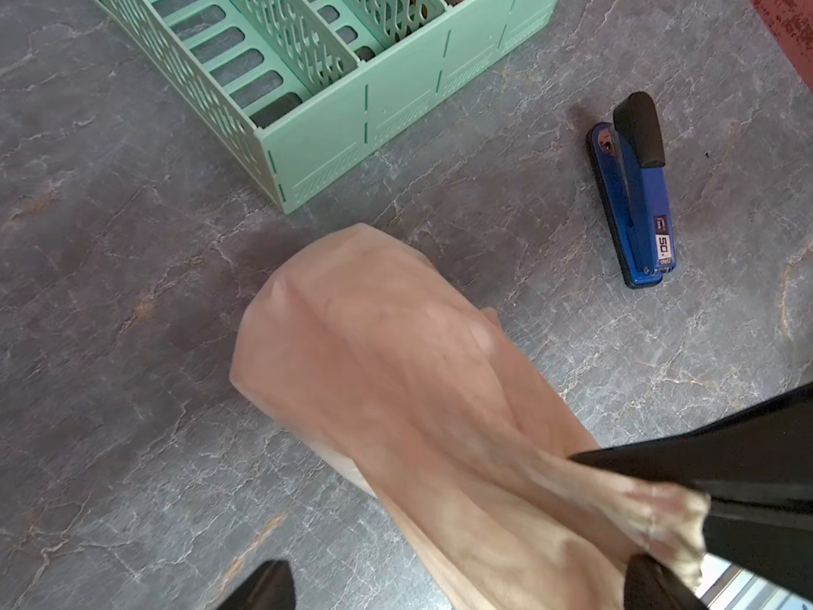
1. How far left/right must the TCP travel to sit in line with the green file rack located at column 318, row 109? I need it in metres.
0.089 metres to the left
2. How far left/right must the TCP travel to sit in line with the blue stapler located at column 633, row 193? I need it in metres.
0.154 metres to the right
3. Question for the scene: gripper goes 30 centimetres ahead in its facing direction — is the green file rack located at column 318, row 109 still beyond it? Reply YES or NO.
NO
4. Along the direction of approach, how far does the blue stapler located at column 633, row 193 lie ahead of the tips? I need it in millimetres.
324 millimetres
